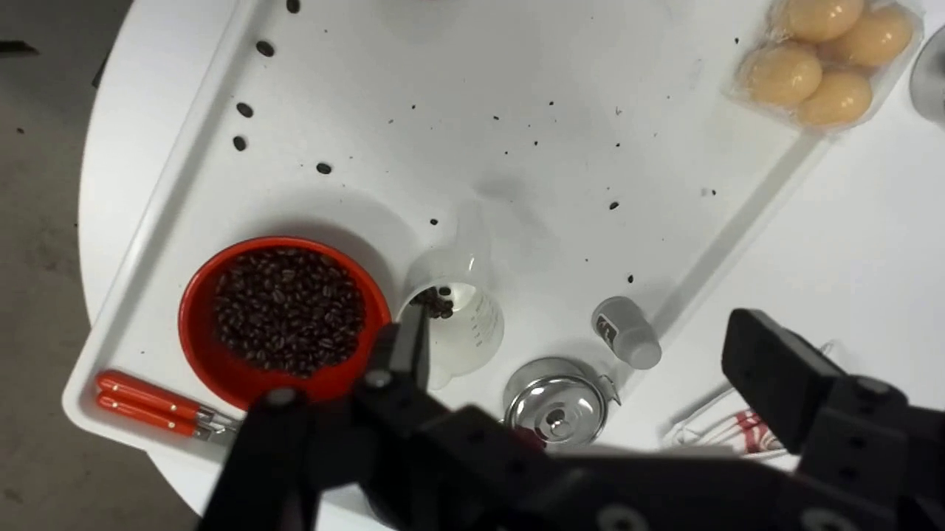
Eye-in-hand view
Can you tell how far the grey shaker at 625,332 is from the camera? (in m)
0.45 metres

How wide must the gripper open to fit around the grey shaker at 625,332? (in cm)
4 centimetres

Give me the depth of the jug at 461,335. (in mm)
499 millimetres

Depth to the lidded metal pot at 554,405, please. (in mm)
492 millimetres

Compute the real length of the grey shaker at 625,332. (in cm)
8 centimetres

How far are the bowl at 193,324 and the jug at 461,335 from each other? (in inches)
9 inches

